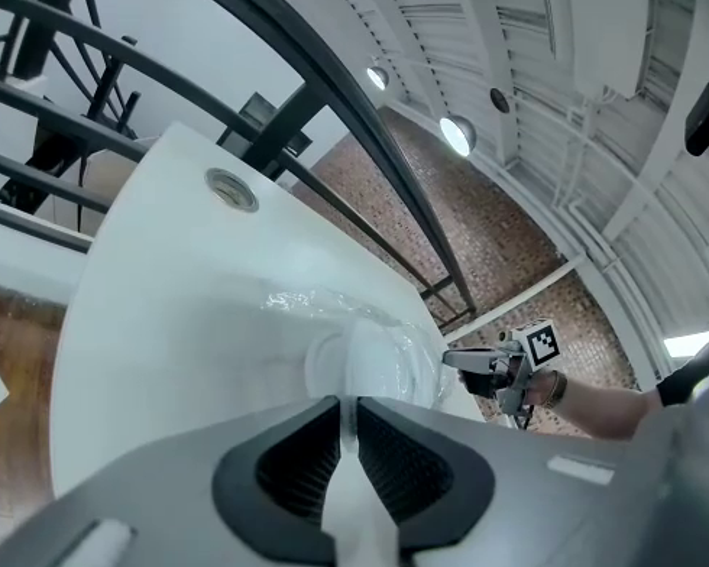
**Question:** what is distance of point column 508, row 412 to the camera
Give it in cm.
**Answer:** about 28.5 cm

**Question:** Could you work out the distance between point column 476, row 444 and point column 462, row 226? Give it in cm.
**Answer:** about 370.7 cm

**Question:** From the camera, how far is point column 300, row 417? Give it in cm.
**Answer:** about 8.3 cm

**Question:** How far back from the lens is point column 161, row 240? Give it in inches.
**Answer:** about 4.4 in

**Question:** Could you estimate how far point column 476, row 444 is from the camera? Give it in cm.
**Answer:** about 5.6 cm

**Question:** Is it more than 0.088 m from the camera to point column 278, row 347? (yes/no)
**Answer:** yes

